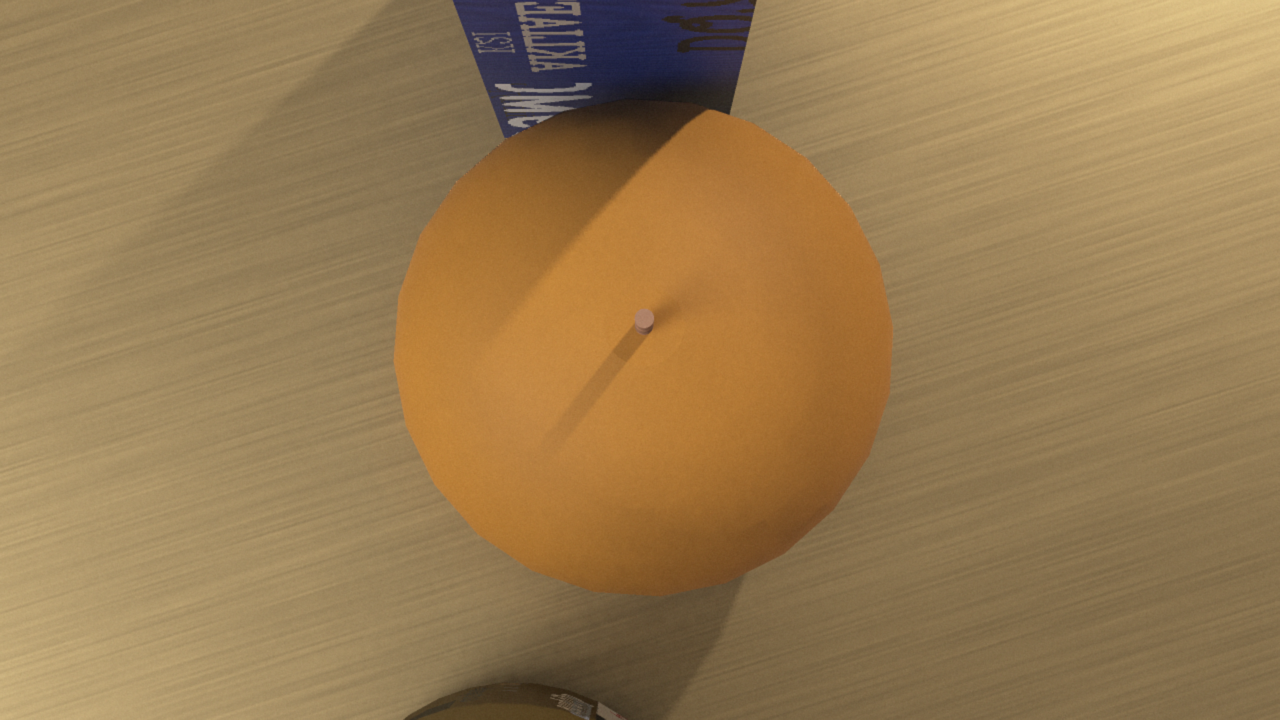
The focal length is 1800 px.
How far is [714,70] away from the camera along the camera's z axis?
0.874 ft

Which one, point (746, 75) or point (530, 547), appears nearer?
point (530, 547)

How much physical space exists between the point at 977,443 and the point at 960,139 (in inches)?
2.10

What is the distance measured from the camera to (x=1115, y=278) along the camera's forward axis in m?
0.314

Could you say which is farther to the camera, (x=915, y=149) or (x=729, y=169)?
(x=915, y=149)

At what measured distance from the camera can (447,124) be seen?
316mm

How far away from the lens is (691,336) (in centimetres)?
24.3

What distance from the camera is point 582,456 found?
246 mm

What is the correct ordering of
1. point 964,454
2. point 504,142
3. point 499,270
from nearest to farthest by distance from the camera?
point 499,270 → point 504,142 → point 964,454

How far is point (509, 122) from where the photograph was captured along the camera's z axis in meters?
0.302

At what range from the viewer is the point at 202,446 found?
31.2cm

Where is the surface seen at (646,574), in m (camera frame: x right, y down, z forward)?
(0.001, 0.031, 0.259)

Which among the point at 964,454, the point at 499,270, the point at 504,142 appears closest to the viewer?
the point at 499,270

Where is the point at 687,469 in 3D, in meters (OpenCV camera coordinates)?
(0.006, 0.015, 0.246)

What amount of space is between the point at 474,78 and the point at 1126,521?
0.137 m

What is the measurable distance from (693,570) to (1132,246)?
4.25 inches

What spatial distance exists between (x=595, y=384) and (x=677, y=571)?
1.32 inches

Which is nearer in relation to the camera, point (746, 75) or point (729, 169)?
point (729, 169)

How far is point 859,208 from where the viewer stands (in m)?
0.315

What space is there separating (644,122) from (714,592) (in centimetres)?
9.1

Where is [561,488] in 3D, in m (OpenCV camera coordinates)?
(-0.011, 0.018, 0.248)

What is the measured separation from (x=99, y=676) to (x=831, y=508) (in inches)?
5.18

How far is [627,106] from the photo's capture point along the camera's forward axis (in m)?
0.264
